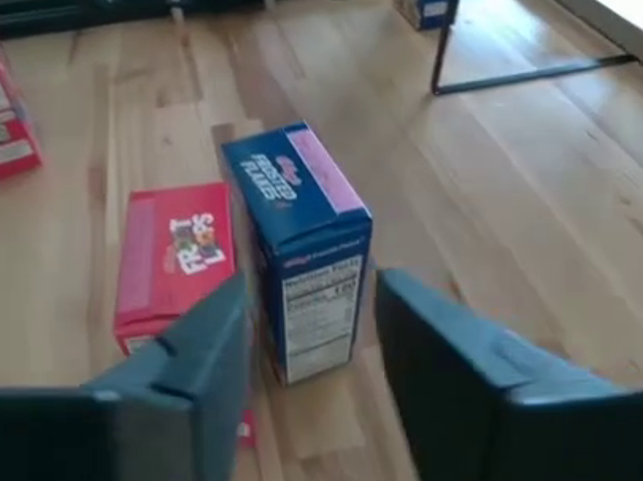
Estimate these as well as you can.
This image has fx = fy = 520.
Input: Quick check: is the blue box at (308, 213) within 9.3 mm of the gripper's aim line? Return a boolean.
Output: False
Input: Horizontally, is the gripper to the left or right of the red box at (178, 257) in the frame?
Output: Right
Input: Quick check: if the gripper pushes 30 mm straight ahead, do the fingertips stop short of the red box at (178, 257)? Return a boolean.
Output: True
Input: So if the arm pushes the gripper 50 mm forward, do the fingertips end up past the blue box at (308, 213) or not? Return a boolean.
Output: False
